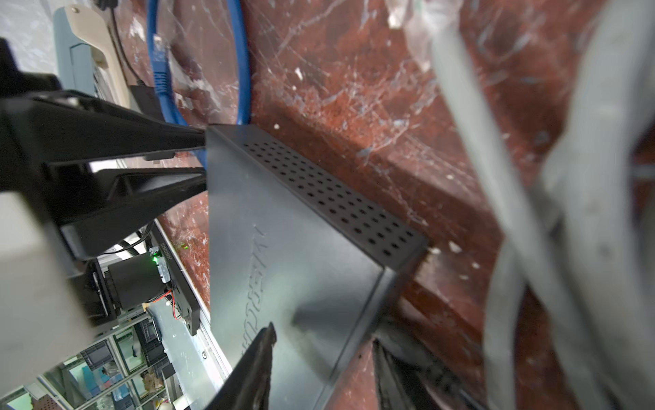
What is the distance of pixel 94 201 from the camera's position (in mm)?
112

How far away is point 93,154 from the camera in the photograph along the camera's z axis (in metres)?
0.097

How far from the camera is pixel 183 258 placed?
0.296 metres

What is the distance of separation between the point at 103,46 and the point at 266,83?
0.321 metres

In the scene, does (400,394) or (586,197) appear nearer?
(586,197)

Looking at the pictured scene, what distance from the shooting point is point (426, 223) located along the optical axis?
0.073 metres

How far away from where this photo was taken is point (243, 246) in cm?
10.8

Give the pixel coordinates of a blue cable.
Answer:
[244, 71]

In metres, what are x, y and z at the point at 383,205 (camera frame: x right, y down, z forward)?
(0.023, 0.000, 0.082)

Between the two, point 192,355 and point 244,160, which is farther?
point 192,355

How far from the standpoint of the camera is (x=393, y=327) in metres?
0.083

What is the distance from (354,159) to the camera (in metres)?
0.086

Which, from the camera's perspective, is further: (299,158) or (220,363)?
(220,363)

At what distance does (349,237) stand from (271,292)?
0.052 metres

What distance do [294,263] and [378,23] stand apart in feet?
0.251

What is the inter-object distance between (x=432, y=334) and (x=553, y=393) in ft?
0.099

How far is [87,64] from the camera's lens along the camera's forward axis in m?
0.273

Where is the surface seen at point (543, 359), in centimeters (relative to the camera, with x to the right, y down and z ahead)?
(5.9, 3.7, 6.0)
